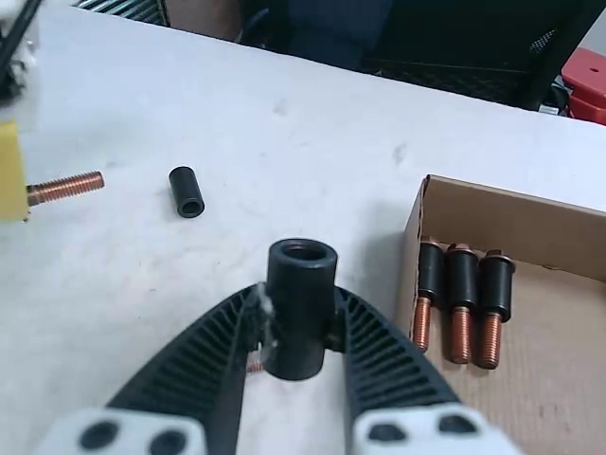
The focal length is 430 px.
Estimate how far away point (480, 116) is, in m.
0.40
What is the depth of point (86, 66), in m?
0.39
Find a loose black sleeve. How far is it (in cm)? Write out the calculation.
Position in the image: (187, 193)
Edges: (178, 167), (193, 217)
Span in pixels = sqrt((193 - 178)^2 + (217 - 167)^2) = 52 px
True span: about 3.6 cm
Distance from the camera = focal length * true span / span in pixels = 430 * 3.6 / 52 = 29.8 cm
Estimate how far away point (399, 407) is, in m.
0.08
